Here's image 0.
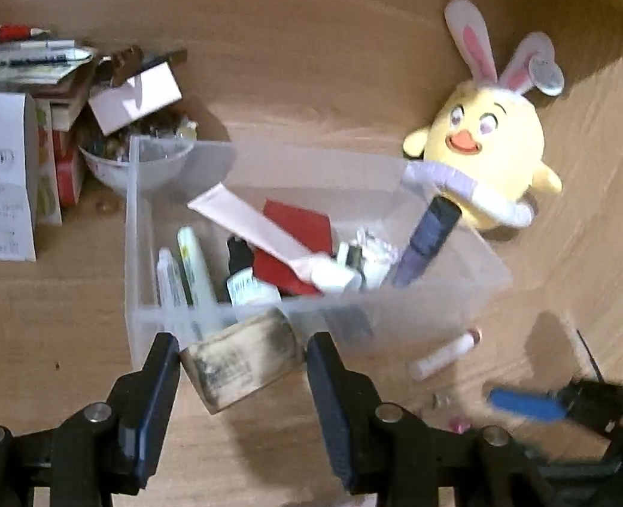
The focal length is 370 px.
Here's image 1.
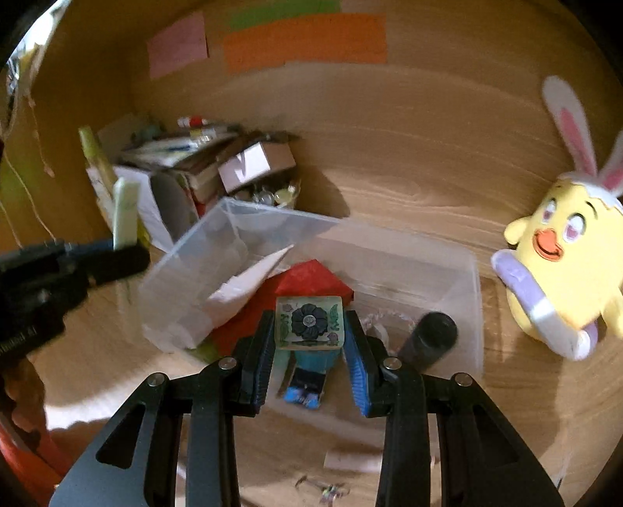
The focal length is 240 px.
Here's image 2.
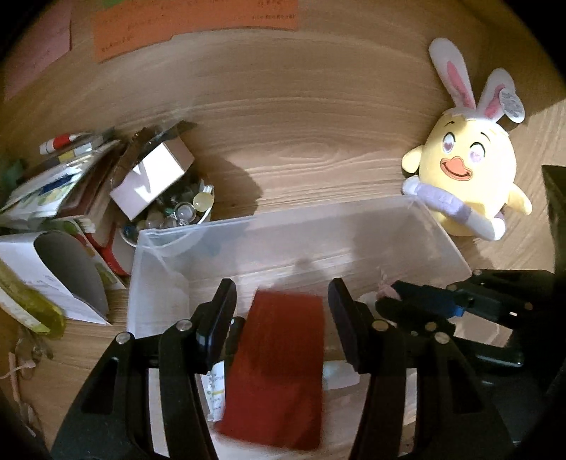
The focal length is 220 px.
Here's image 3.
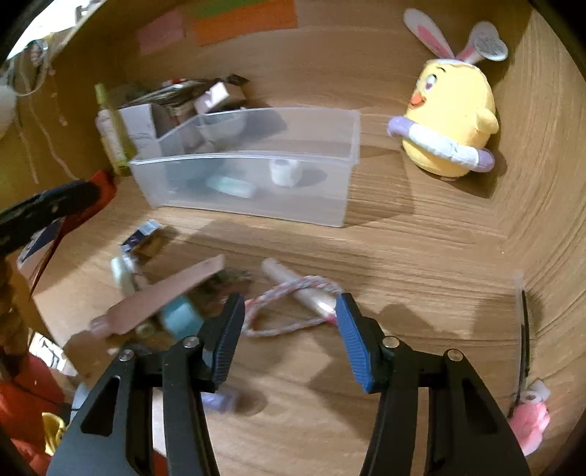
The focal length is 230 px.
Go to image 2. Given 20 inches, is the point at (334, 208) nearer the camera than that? Yes.
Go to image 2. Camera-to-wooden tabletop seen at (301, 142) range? 9.7 inches.
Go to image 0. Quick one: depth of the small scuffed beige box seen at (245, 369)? 4.7 inches.
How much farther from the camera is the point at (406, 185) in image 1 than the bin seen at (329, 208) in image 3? 2.8 inches.
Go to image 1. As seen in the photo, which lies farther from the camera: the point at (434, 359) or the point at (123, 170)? The point at (123, 170).
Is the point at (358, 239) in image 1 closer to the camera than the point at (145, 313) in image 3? No.
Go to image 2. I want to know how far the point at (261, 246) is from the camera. 7.3 inches.
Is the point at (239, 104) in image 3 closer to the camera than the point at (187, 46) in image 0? No.
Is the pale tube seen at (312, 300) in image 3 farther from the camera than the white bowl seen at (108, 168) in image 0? No.
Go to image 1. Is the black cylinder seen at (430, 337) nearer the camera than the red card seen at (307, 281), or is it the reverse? The black cylinder.
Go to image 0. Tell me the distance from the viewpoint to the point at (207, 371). 4.5 inches.
